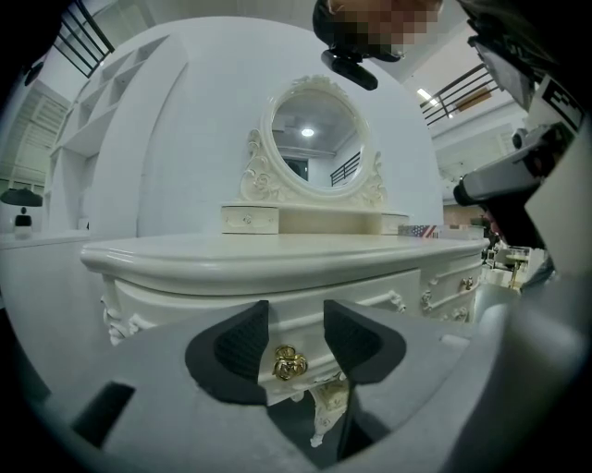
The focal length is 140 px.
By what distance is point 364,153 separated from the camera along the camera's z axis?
1.937ft

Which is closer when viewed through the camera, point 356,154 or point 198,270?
point 198,270

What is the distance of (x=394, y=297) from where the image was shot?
130mm

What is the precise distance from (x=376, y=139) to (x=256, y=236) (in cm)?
77.3

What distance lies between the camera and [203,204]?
48.0cm

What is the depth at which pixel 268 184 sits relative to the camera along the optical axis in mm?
490

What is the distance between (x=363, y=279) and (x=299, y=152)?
58.2cm

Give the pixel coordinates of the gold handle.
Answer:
(289, 363)

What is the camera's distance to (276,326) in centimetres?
10.0

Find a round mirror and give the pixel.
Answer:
[314,139]

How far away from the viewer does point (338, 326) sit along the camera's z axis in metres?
0.076

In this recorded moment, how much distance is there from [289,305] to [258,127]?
0.643 metres

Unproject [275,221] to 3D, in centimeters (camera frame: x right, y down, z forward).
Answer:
(-6.2, -4.3, 40.4)

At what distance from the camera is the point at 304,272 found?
111 mm

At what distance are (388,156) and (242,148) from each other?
729mm

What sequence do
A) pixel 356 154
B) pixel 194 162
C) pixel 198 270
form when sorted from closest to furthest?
pixel 198 270 < pixel 194 162 < pixel 356 154

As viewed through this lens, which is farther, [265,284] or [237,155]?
[237,155]

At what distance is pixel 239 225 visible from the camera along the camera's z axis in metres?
0.375

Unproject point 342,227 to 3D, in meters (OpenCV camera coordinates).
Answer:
(0.179, -0.031, 0.521)
